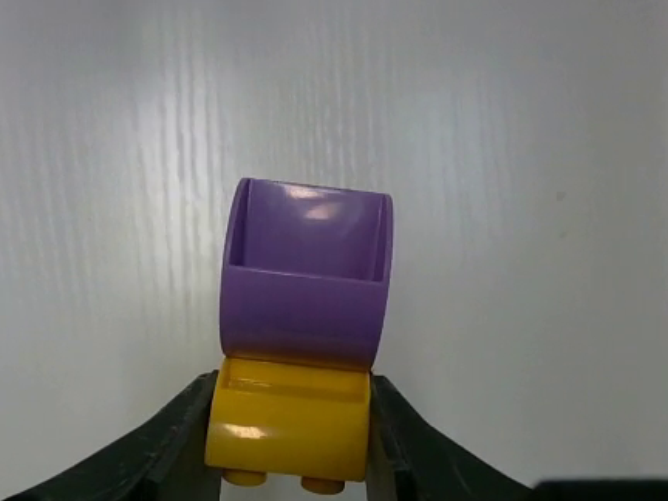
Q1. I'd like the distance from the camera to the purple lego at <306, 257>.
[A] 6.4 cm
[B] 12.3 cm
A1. B

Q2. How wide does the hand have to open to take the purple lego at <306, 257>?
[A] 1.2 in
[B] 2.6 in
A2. A

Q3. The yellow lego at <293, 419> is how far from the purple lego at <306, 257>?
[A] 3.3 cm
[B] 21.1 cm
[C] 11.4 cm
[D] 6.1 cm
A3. A

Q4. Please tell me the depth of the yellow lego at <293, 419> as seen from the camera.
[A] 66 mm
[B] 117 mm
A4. B

